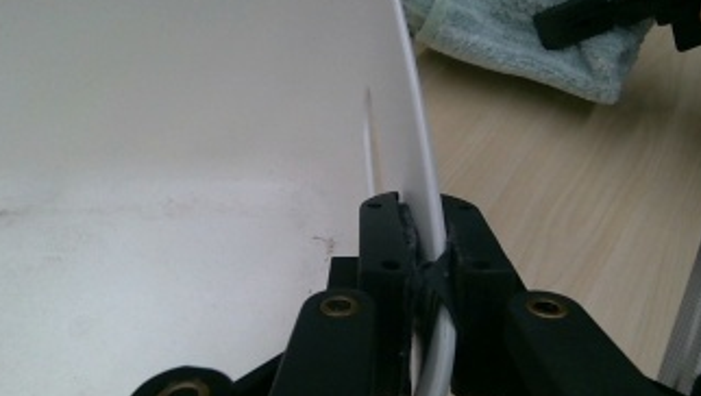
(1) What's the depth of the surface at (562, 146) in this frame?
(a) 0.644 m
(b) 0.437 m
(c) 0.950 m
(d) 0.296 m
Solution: (d) 0.296 m
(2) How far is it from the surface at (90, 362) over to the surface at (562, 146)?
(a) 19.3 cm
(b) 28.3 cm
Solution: (b) 28.3 cm
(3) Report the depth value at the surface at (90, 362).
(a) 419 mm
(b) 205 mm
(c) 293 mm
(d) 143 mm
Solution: (b) 205 mm
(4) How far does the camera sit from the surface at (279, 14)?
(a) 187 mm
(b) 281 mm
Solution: (a) 187 mm
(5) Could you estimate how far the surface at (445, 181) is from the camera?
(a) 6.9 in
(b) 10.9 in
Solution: (b) 10.9 in
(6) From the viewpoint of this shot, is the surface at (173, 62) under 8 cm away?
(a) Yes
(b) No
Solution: (b) No
